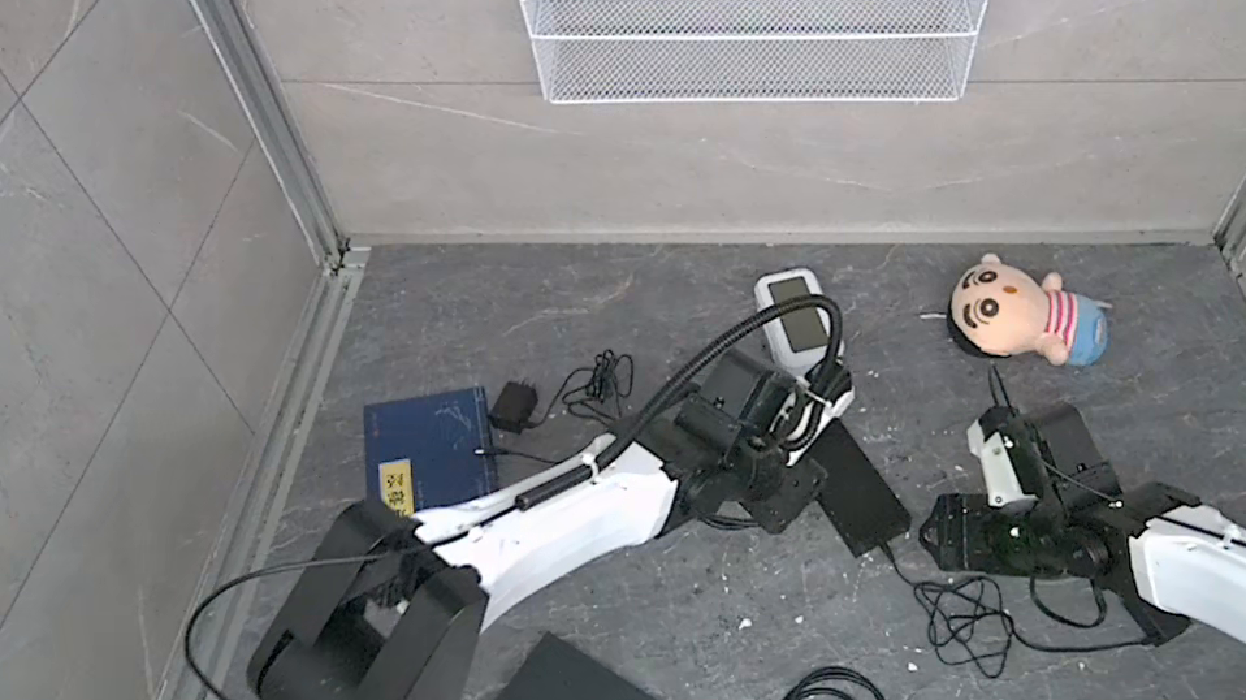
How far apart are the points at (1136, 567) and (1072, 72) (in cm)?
64.3
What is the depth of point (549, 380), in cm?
108.6
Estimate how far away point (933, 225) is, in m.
1.25
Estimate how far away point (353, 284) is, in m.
1.22
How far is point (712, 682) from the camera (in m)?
0.87
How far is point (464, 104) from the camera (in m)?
1.10
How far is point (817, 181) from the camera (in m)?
1.21
